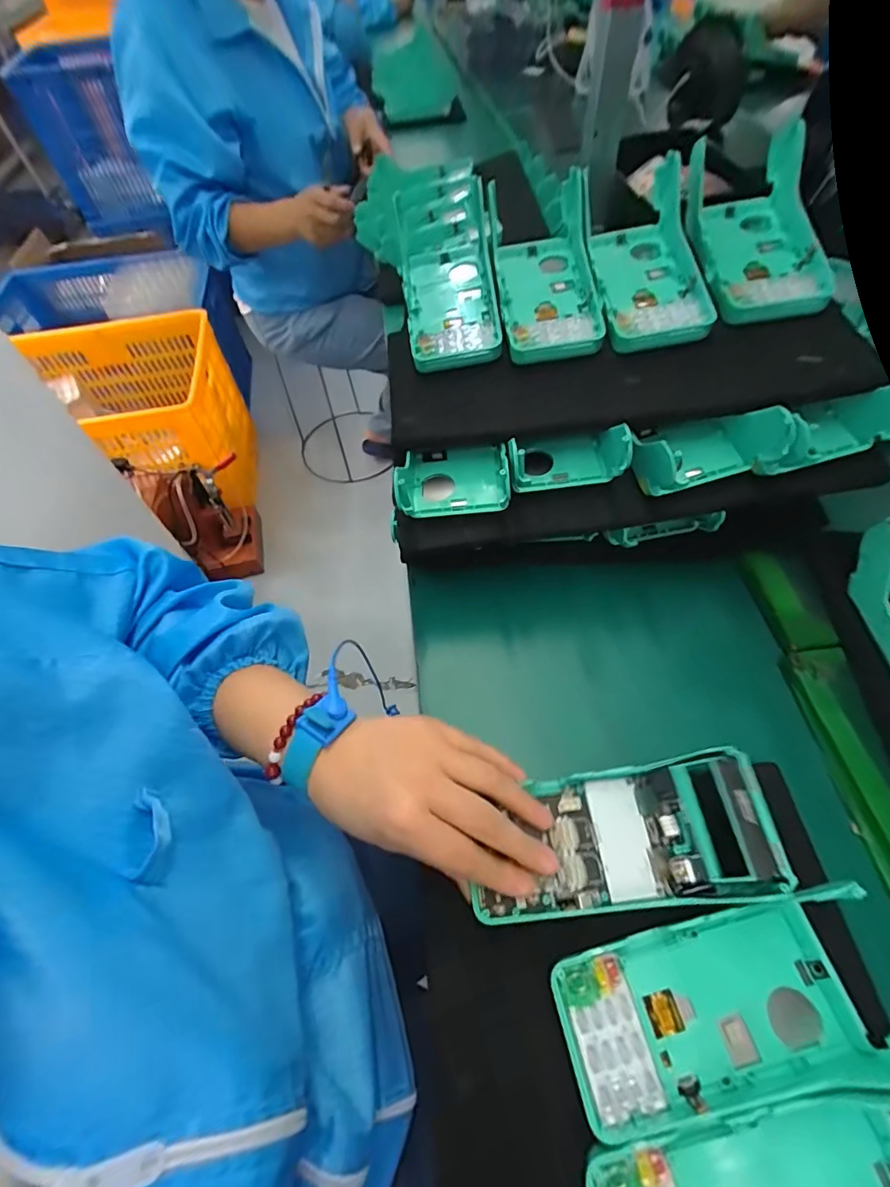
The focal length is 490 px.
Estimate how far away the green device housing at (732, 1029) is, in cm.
24.9
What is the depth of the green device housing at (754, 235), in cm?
38.9
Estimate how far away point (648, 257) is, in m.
0.363
